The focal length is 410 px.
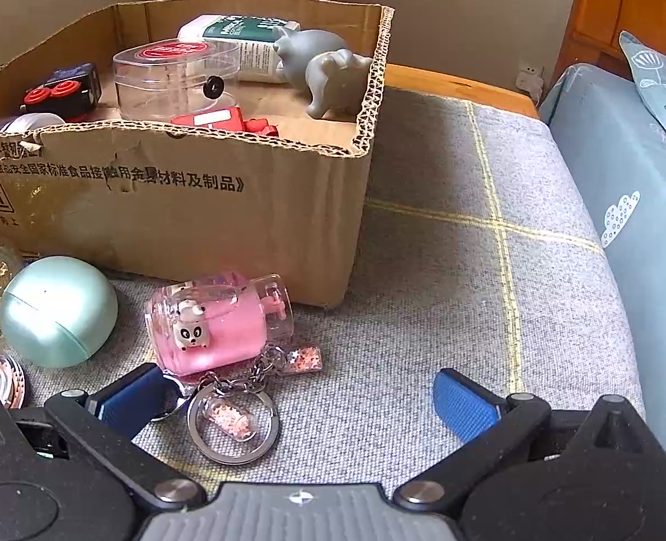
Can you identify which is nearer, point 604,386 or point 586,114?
point 604,386

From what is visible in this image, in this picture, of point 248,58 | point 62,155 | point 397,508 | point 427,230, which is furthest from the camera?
point 248,58

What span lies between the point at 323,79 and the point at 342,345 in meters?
0.154

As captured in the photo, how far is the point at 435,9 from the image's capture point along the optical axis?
3.473ft

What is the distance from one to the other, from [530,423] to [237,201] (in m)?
0.106

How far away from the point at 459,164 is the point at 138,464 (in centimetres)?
25.2

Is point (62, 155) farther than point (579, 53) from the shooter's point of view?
No

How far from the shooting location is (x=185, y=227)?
143mm

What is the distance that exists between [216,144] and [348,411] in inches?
4.01

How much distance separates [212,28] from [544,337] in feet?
0.951

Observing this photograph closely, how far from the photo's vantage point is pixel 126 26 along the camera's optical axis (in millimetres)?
300

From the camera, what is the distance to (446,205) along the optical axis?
0.751ft

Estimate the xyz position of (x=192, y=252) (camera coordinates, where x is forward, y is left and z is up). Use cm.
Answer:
(15.2, 5.3, 0.7)

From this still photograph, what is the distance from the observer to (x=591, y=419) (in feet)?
0.246

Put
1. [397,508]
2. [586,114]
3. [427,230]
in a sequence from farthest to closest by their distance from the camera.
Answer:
[586,114]
[427,230]
[397,508]

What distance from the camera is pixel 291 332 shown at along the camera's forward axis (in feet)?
0.485

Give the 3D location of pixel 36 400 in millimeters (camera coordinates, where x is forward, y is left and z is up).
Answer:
(131, 118, -53)

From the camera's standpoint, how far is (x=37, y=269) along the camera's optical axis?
14.6cm

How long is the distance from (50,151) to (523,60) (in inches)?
54.17

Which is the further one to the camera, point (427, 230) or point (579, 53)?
point (579, 53)

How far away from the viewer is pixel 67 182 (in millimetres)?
132

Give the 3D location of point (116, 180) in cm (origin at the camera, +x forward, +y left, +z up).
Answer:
(13.0, 7.6, 3.2)

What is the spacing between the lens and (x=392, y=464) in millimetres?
133
